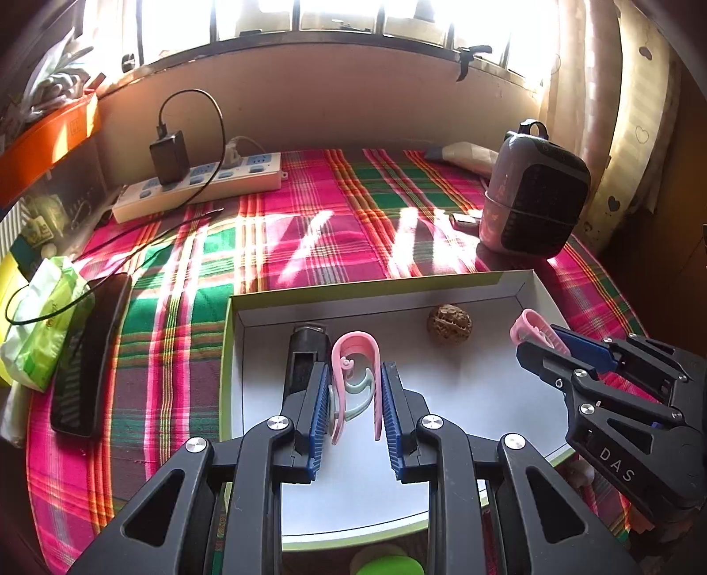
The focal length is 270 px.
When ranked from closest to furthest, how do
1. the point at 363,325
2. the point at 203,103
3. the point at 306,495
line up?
the point at 306,495 → the point at 363,325 → the point at 203,103

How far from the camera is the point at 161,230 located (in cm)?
25.5

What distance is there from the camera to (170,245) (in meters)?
0.24

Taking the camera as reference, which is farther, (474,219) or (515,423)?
(474,219)

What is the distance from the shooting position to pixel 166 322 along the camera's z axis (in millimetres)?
180

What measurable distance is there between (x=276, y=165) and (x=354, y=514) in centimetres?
35.5

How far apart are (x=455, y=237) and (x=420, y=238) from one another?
1.68 inches

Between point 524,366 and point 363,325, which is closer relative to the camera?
point 524,366

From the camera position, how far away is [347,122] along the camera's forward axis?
1.328 feet

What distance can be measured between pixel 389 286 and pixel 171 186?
1.012ft

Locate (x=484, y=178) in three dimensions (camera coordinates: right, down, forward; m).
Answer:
(0.221, -0.205, 0.387)

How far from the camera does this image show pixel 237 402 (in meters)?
0.14

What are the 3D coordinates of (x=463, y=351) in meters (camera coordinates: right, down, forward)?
(0.080, 0.037, 0.184)

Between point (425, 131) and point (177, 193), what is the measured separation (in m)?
0.44

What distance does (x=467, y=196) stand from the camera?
0.34 m

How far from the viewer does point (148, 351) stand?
162 mm

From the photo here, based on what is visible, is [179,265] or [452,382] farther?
[179,265]

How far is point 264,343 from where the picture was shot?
17.7 centimetres

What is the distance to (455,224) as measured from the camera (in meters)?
0.28

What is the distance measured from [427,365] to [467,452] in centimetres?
11.5

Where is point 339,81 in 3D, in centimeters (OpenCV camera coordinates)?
(-2.3, -36.4, 34.6)

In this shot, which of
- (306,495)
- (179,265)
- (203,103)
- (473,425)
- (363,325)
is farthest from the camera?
(203,103)
